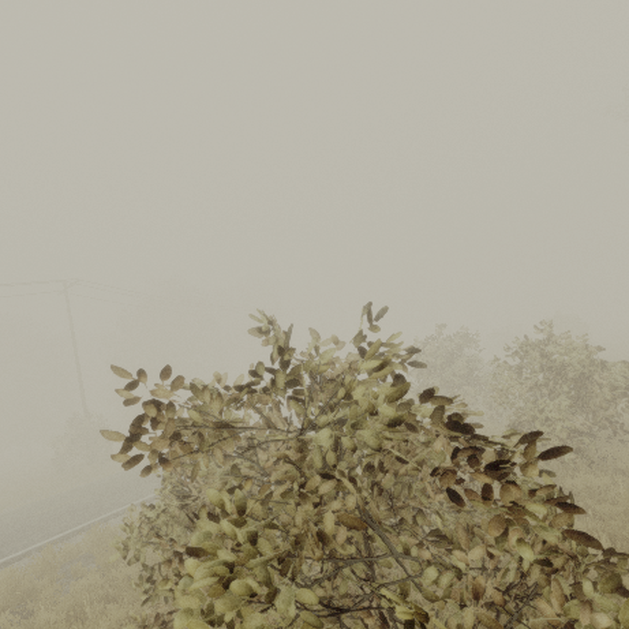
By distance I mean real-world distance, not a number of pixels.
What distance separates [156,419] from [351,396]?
1669 mm

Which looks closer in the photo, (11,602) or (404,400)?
(404,400)

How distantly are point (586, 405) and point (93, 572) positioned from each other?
1040cm

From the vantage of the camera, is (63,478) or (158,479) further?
(63,478)

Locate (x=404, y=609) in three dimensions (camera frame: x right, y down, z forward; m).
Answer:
(0.43, 1.44, 2.17)

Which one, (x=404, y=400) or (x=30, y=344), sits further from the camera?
(x=30, y=344)

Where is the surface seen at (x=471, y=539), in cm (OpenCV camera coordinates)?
(133, 196, 391)

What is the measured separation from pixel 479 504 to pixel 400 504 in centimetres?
135

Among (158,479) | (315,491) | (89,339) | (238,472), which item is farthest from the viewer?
(89,339)

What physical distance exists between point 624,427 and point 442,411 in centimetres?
842

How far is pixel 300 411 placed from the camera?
3221 millimetres

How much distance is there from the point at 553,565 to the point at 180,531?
4.00 metres

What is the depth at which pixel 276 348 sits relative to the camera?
2.91 metres

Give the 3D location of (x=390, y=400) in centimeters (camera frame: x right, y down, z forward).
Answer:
(42, 49, 252)

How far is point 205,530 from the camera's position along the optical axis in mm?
2410

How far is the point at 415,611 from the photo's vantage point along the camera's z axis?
7.54 ft

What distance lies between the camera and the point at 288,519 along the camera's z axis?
289cm

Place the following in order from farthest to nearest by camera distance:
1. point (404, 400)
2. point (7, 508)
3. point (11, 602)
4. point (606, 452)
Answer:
point (7, 508), point (606, 452), point (11, 602), point (404, 400)

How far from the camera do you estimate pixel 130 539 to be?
490 centimetres
